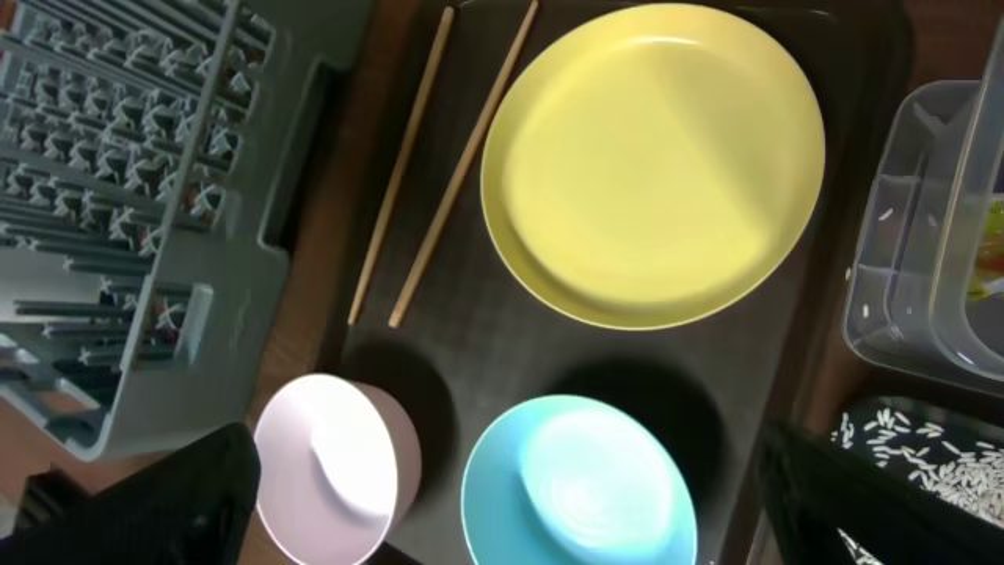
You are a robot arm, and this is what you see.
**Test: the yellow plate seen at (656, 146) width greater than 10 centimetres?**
Yes

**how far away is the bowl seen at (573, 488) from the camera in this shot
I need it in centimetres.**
About 29.6 centimetres

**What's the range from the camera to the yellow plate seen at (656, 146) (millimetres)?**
About 296 millimetres

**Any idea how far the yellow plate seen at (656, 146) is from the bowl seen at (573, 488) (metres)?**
About 0.205 metres

